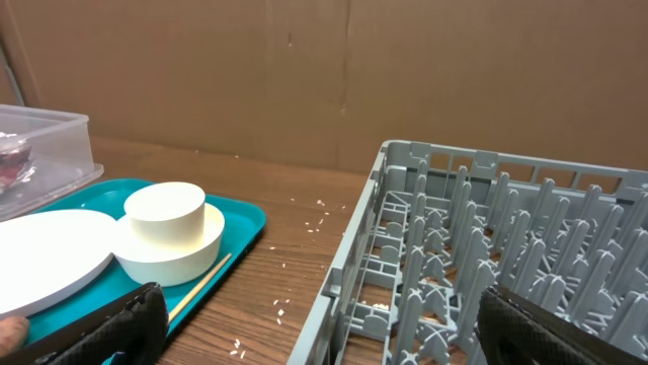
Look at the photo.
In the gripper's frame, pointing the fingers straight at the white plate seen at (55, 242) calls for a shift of 32.4 centimeters to the left and 16.0 centimeters down.
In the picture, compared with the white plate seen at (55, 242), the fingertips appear lower.
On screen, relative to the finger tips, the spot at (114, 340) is lower.
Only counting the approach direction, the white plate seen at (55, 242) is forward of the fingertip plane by 25.3 centimeters.
